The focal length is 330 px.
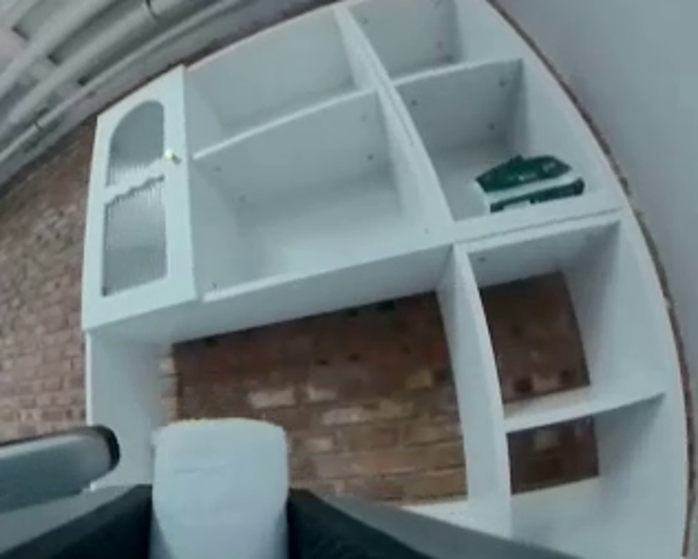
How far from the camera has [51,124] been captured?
126.0 centimetres

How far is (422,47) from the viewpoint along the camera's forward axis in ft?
2.965

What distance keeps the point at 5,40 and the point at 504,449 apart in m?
2.421

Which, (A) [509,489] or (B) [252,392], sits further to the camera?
(B) [252,392]

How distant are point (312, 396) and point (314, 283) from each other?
348 mm

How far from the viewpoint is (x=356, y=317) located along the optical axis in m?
0.838

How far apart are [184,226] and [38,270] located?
1.157 m

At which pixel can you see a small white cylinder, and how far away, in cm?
[221,535], 6.8 cm

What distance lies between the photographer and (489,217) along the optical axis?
20.96 inches

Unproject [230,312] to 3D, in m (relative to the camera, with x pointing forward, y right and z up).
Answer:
(0.642, -0.233, -0.065)

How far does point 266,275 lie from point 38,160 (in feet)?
5.701

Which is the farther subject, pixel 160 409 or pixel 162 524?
pixel 160 409

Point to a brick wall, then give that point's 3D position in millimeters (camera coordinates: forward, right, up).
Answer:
[332,398], at (782, -30, -282)

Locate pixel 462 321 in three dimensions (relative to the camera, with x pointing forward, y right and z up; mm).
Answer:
(565, 185, -65)

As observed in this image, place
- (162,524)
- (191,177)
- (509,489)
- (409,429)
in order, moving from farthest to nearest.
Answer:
(409,429)
(191,177)
(509,489)
(162,524)

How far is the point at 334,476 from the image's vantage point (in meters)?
0.724

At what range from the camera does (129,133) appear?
734 mm

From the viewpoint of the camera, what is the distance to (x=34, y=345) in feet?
3.130

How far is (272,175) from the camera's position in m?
0.791
